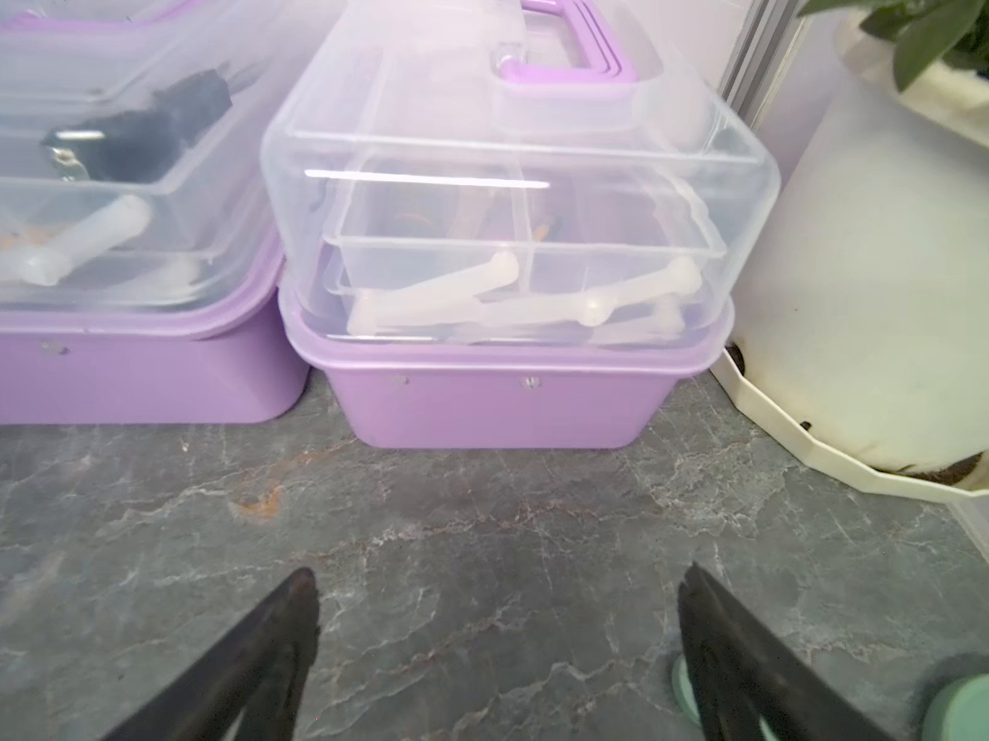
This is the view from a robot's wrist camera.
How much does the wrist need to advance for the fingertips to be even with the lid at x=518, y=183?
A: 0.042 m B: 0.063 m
B
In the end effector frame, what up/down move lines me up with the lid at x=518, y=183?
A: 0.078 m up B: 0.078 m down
A
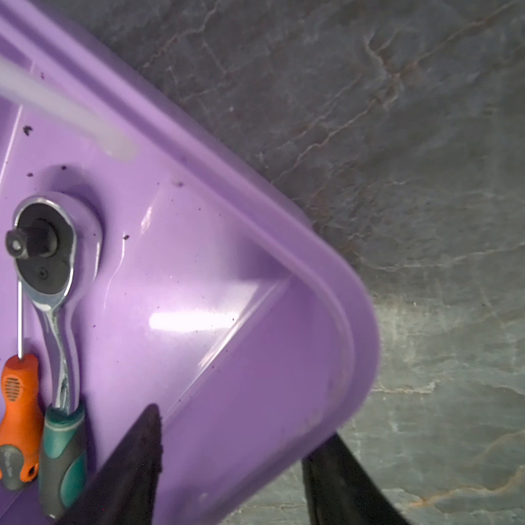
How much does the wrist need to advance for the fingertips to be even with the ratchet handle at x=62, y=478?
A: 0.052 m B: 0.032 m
B
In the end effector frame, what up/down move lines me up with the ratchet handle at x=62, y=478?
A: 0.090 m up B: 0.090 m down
B
